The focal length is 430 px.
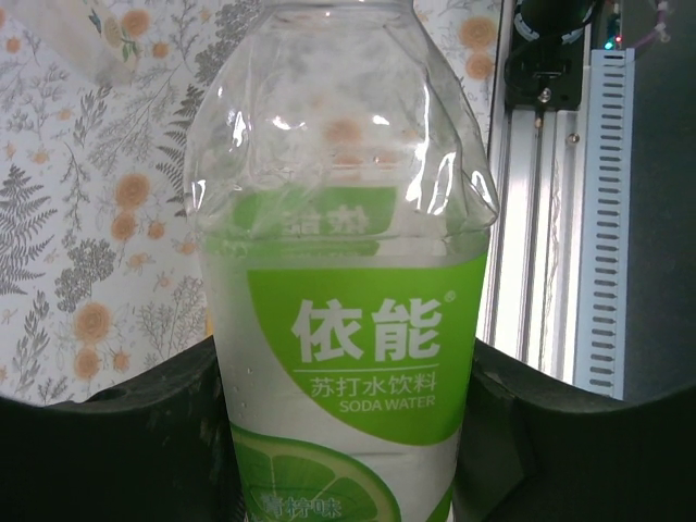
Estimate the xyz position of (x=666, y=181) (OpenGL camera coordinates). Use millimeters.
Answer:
(301, 75, -393)

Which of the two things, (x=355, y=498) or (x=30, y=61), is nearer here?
(x=355, y=498)

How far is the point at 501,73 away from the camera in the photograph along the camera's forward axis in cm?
43.7

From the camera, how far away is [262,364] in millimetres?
77

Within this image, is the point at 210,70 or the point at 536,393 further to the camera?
the point at 210,70

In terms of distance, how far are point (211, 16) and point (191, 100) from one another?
0.110 meters

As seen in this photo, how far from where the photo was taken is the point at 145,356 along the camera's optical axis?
1.403ft

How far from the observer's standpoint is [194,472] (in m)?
0.079

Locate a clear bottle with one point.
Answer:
(343, 164)

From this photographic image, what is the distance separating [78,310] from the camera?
0.447 m

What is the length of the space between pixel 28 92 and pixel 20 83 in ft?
0.067

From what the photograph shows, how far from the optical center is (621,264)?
1.260ft

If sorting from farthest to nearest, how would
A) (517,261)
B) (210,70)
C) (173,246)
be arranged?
1. (210,70)
2. (173,246)
3. (517,261)

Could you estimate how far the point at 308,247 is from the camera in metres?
0.069

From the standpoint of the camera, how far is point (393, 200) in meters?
0.069

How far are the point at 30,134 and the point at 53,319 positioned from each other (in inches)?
8.95

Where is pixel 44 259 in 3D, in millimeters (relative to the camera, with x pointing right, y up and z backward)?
(-331, 3, -465)

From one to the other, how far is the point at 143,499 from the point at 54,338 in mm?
470
